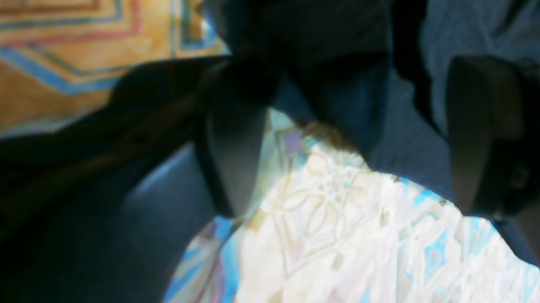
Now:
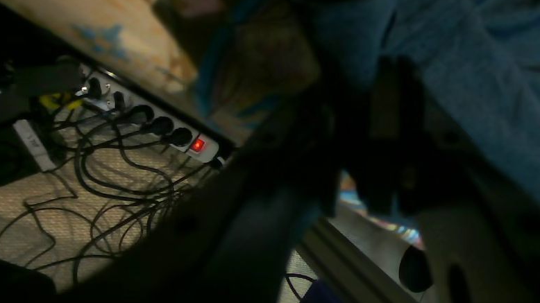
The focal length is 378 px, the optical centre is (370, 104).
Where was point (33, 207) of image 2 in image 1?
out of view
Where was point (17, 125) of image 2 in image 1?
out of view
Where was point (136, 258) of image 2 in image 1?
on the gripper
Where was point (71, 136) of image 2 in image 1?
out of view
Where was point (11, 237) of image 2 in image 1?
out of view
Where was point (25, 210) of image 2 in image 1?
out of view
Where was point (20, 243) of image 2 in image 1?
out of view
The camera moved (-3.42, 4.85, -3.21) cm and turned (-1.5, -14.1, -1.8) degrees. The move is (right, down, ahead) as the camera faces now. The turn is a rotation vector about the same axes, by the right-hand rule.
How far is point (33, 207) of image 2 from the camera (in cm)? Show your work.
Same point in image 1: out of view, so can't triangulate
Depth by eye: about 68.8 cm
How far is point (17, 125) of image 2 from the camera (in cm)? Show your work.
Same point in image 1: out of view, so can't triangulate
Depth by eye: about 63.8 cm
